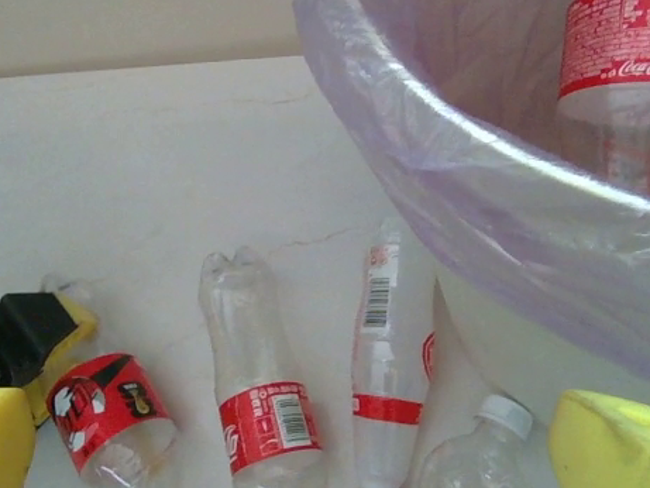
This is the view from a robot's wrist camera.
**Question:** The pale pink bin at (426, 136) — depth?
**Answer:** ~5.4 inches.

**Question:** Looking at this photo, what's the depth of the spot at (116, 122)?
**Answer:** ~24.1 inches.

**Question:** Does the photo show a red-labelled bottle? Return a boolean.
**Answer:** True

